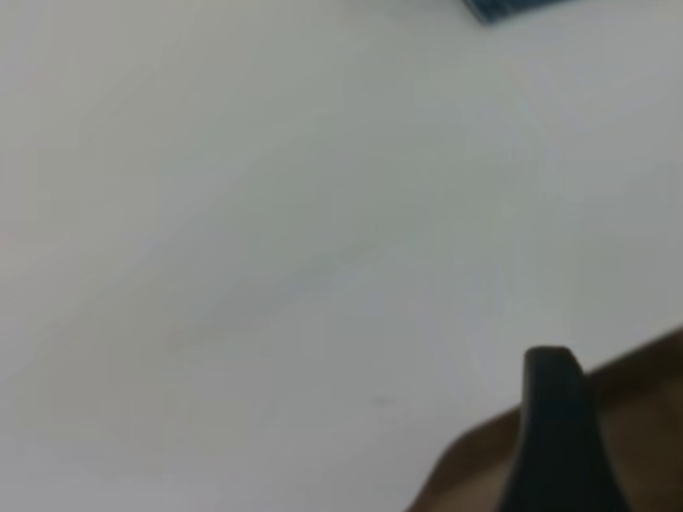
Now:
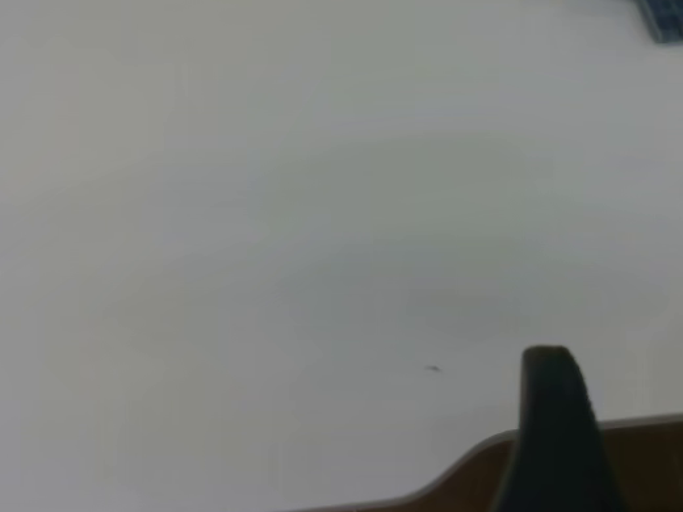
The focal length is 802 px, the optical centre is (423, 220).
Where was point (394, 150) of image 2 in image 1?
[283, 211]
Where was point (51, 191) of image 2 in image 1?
out of view
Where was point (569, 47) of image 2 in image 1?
[408, 56]
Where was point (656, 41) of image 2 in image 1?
[482, 23]
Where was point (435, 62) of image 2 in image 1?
[290, 109]
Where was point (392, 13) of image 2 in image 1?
[231, 70]
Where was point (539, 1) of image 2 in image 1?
[366, 16]
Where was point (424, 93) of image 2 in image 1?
[291, 145]
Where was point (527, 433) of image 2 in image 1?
on the gripper
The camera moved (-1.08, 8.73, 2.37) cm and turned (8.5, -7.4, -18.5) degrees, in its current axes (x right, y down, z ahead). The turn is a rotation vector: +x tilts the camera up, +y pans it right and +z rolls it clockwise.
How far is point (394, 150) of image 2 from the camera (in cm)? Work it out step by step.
In image 1: (283, 211)
Lens distortion: small
With the camera's turn undone = (283, 211) rotated by (-8.5, 7.4, 18.5) degrees = (377, 301)
Disparity in y = 301 - 150 = 151 px
Pixels from centre = 301 - 220 = 81 px
Depth = (focal length * move down - pixels from centre * move ahead) / disparity = (802 * 8.73 - 81 * 2.37) / 151 = (7001.46 - 191.97) / 151 = 6809.49 / 151 = 45.1 cm
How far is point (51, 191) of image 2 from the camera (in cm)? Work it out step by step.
In image 1: out of view, so can't triangulate
Estimated depth ≈ 43.9 cm
